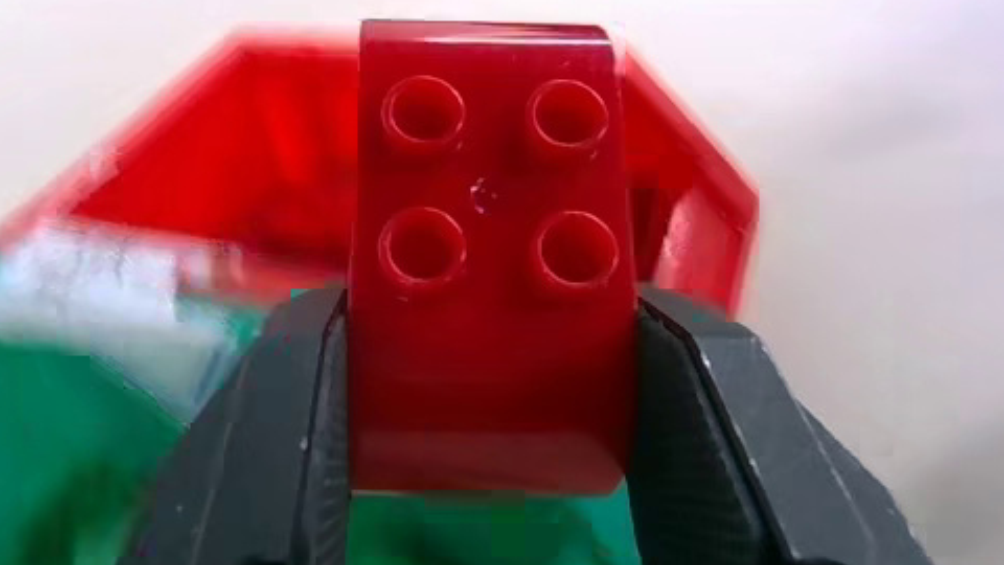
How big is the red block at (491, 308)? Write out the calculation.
Actual span ≈ 5.4 cm
Endpoints: (489, 489), (496, 27)
Span in pixels = sqrt((496 - 489)^2 + (489 - 27)^2) = 462 px
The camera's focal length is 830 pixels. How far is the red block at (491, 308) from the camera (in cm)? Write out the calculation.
Distance = focal length * actual span / span in pixels = 830 * 5.4 / 462 = 9.7 cm
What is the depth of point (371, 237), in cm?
9.2
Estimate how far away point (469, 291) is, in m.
0.089
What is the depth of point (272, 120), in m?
0.297
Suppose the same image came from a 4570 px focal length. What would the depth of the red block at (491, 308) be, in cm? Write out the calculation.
Distance = focal length * actual span / span in pixels = 4570 * 5.4 / 462 = 53.4 cm
